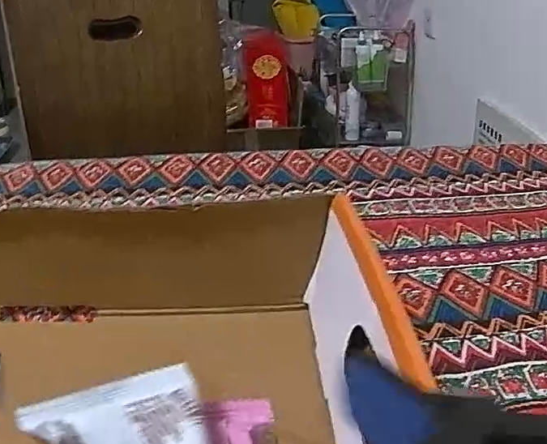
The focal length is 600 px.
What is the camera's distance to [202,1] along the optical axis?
1045 mm

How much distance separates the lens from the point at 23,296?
32.1 centimetres

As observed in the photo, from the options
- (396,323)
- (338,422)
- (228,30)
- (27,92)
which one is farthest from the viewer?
(228,30)

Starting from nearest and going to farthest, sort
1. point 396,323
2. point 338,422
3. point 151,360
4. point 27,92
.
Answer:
point 396,323 → point 338,422 → point 151,360 → point 27,92

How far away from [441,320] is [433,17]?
5.112 feet

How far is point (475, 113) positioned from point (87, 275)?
1.352m

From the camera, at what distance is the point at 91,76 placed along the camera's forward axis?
3.291 ft

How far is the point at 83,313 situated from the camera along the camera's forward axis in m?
0.326

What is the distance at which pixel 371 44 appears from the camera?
176.4 cm

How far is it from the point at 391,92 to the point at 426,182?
1505 mm

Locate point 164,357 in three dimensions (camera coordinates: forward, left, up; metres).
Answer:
(0.298, 0.054, -0.069)

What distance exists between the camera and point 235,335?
0.315m

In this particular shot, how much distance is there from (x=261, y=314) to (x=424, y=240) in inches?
5.68

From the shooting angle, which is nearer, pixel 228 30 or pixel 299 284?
pixel 299 284

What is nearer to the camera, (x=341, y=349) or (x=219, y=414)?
(x=219, y=414)

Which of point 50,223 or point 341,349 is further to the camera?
point 50,223

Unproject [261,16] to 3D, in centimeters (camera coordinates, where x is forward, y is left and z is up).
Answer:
(282.0, 3.9, 99.4)

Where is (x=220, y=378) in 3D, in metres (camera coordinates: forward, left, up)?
(0.284, 0.025, -0.076)

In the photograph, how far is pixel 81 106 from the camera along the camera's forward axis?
39.74 inches

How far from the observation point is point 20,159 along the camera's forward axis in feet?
9.187

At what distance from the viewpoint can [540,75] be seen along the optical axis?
1.126m

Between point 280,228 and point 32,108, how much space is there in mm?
812

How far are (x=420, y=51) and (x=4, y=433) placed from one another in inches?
71.35
